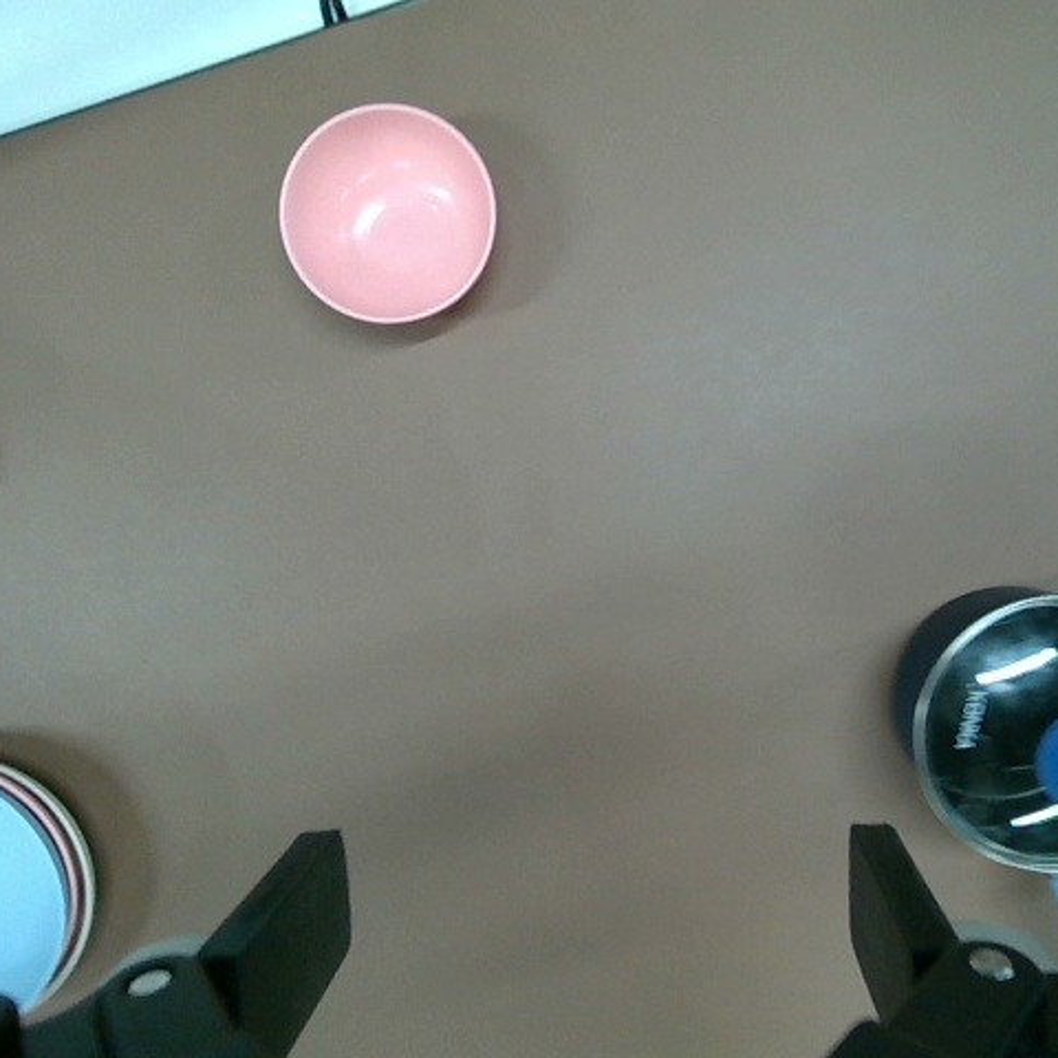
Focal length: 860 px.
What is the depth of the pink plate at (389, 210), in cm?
54.0
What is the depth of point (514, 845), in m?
0.607
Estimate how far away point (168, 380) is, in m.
0.589
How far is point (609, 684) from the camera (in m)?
0.599
